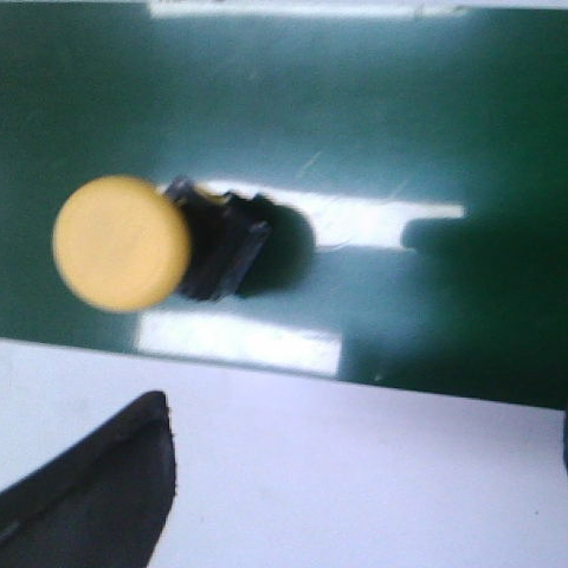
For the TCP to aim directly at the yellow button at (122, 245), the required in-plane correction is 0.075 m to the left and 0.017 m up.
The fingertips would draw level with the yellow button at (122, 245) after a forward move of 0.065 m.
